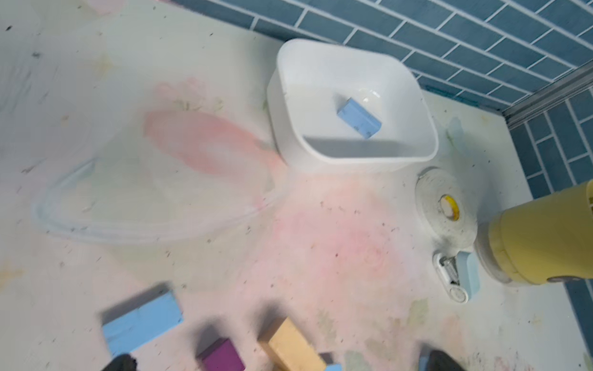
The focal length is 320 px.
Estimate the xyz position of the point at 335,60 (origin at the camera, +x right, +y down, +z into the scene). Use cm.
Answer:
(5.4, -16.9, 46.1)

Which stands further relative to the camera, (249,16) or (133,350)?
(249,16)

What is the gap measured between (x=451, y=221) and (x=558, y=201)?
13.1 centimetres

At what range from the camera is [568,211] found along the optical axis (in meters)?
0.421

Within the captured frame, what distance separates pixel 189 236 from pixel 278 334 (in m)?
0.126

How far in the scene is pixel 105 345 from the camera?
0.869 ft

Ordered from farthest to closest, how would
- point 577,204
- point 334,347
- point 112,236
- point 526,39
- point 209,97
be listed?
point 526,39
point 577,204
point 209,97
point 334,347
point 112,236

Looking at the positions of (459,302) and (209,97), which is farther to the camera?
(459,302)

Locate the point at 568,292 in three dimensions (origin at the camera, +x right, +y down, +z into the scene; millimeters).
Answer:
(544, 199, 680)

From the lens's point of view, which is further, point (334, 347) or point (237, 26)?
point (237, 26)

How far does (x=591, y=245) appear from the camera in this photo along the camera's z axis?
40.4cm

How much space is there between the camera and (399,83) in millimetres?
512

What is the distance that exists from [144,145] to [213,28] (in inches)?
7.73

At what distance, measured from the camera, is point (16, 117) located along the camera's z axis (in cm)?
28.7

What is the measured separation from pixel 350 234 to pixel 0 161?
14.73 inches

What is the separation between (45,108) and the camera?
0.988 ft

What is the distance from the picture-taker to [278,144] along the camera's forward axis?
0.410 m

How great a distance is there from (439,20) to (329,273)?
0.417 m

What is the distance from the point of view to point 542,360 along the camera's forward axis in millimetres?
521

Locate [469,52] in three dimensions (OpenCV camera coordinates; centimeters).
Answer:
(31.3, -22.8, 59.5)

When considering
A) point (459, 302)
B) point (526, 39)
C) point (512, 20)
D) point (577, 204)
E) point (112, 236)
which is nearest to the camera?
point (112, 236)

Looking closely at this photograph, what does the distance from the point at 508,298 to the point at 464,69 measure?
15.45 inches

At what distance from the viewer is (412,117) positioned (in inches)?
20.06
